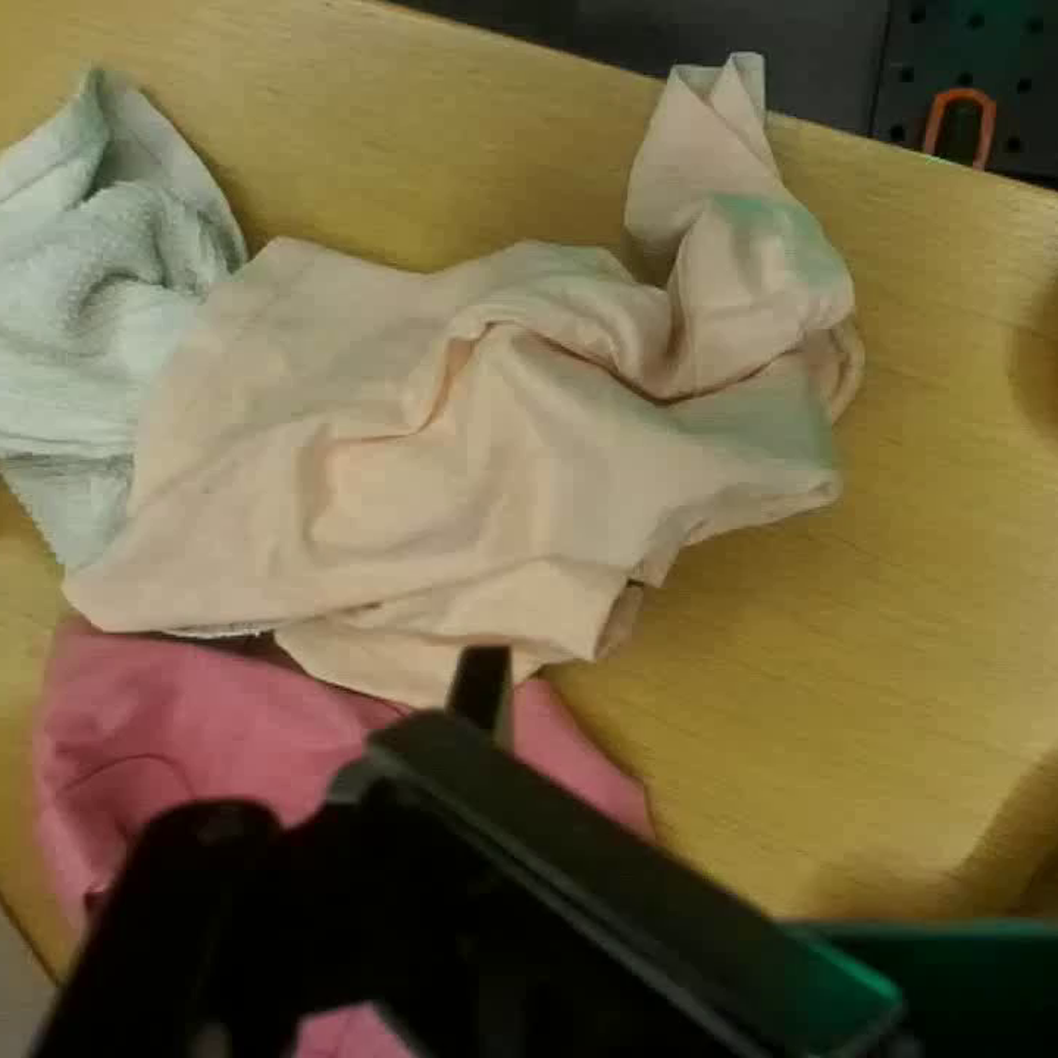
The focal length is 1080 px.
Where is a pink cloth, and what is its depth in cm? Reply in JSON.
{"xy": [231, 722], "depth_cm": 44.9}
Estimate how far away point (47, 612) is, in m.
0.48
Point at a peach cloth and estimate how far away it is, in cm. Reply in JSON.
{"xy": [492, 440], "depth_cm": 36.6}
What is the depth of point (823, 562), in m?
0.41
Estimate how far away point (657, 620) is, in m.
0.43
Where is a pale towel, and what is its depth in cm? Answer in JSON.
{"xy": [53, 324], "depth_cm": 41.5}
